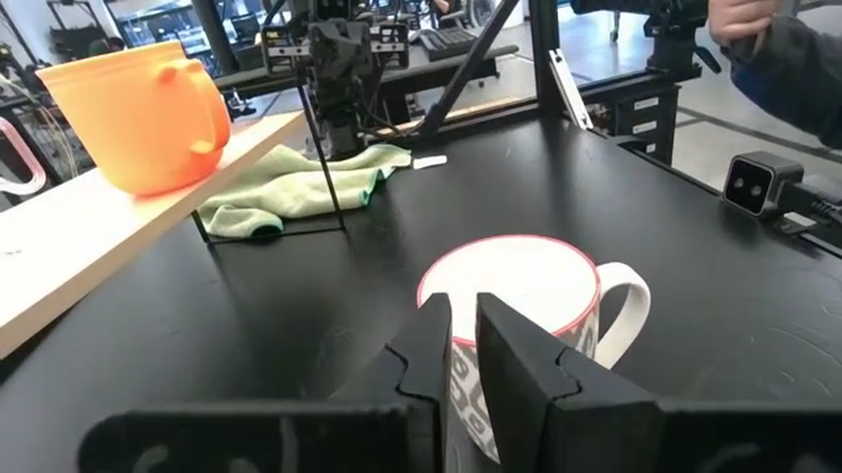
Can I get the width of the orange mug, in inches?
3.8 in
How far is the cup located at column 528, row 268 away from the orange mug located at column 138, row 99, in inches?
10.3 in
